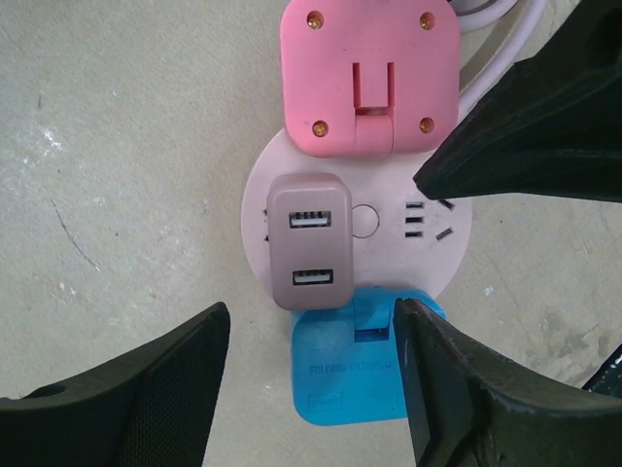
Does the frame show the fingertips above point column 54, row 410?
Yes.
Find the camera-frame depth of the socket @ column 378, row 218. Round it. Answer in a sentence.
Relative to the camera, the socket @ column 378, row 218 sits at a depth of 7 inches.
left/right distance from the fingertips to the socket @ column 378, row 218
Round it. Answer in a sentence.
The side-to-side move that centers the gripper on the socket @ column 378, row 218 is 1 inch to the right.
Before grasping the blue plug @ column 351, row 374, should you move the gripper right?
Yes.
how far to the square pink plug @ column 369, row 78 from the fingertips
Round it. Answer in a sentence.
The gap from the gripper tips to the square pink plug @ column 369, row 78 is around 3 inches.
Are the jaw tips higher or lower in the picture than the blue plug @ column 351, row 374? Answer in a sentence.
The jaw tips are higher in the picture.
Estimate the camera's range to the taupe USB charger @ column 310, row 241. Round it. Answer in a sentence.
The taupe USB charger @ column 310, row 241 sits 5 inches from the camera.
